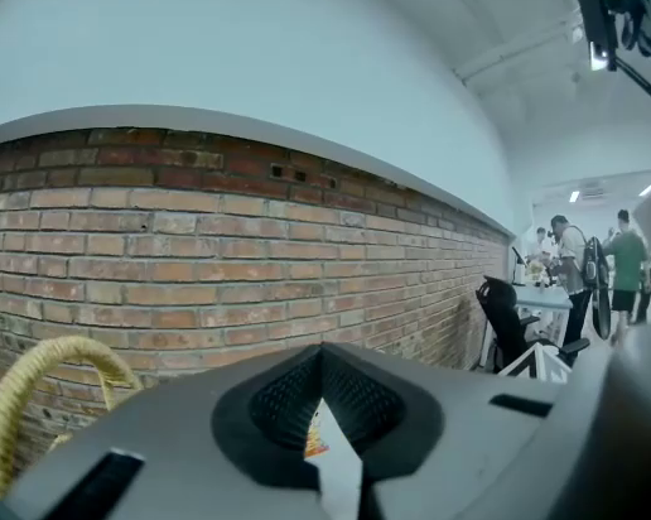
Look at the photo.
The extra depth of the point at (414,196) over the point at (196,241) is 0.439m.
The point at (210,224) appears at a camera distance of 0.434m.
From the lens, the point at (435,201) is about 0.972m away.
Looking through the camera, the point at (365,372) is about 0.073m away.
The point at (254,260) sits 0.499m from the camera.
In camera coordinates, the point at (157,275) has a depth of 0.370m.
